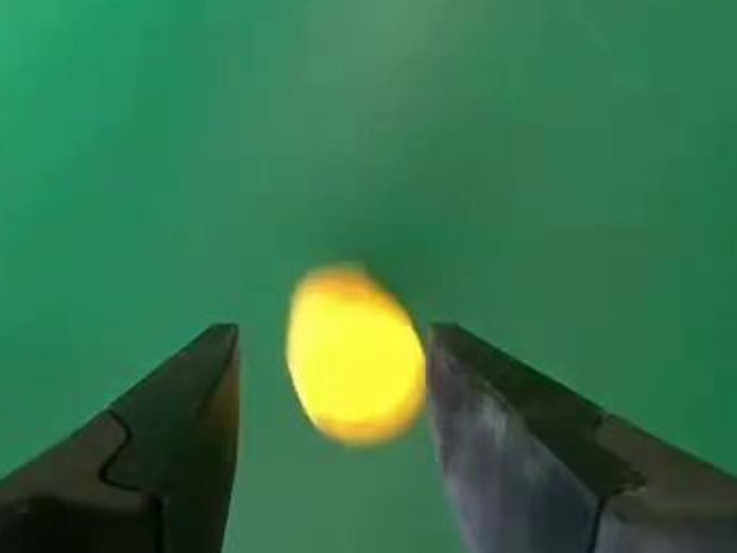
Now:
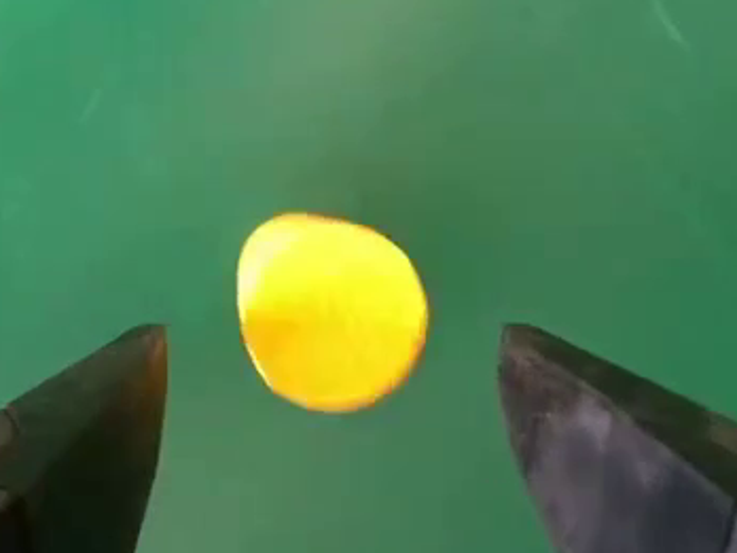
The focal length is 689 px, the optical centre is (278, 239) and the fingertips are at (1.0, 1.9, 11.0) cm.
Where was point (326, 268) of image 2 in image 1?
[347, 318]
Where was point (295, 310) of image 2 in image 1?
[327, 356]
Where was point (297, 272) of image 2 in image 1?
[327, 321]
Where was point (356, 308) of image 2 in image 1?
[370, 355]
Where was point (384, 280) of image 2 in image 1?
[389, 330]
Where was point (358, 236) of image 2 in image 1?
[370, 289]
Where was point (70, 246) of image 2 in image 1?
[161, 312]
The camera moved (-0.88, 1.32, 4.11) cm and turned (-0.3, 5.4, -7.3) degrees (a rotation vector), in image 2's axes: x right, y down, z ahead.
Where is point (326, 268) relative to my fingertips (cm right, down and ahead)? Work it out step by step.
Match in image 1: (347, 318)
Lens distortion: small
With the camera's turn undone = (347, 318) rotated by (0.3, -5.4, 7.3) degrees = (272, 318)
Disparity in x = 272 - 326 = -54 px
Pixels from centre = 272 - 278 = -6 px
Depth = (focal length · move right - pixels from centre · move ahead) / disparity = (689 · (-0.88) - (-6) · 4.11) / (-54) = (-606.32 - (-24.66)) / (-54) = -581.66 / (-54) = 10.8 cm
Right of the camera = (x - centre x) · depth / focal length = (326 - 278) · 10.8 / 689 = 0.8 cm
Down from the camera = (y - centre y) · depth / focal length = (268 - 239) · 10.8 / 689 = 0.5 cm
Offset = (right, down, depth) - fingertips = (0.8, 0.5, 10.8) - (1.0, 1.9, 11.0) = (-0.2, -1.4, -0.2) cm
If I closed now, would that point be between the fingertips? maybe
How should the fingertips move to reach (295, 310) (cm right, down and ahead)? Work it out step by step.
Match in image 1: (327, 356)
Lens distortion: small
With the camera's turn undone = (327, 356) rotated by (0.3, -5.4, 7.3) degrees = (247, 353)
Disparity in x = 247 - 295 = -48 px
Pixels from centre = 247 - 278 = -31 px
Depth = (focal length · move right - pixels from centre · move ahead) / disparity = (689 · (-0.88) - (-31) · 4.11) / (-48) = (-606.32 - (-127.41)) / (-48) = -478.91 / (-48) = 10.0 cm
Right of the camera = (x - centre x) · depth / focal length = (295 - 278) · 10.0 / 689 = 0.2 cm
Down from the camera = (y - centre y) · depth / focal length = (310 - 239) · 10.0 / 689 = 1.0 cm
Offset = (right, down, depth) - fingertips = (0.2, 1.0, 10.0) - (1.0, 1.9, 11.0) = (-0.8, -0.9, -1.0) cm
If I closed now, would that point be between the fingertips? maybe
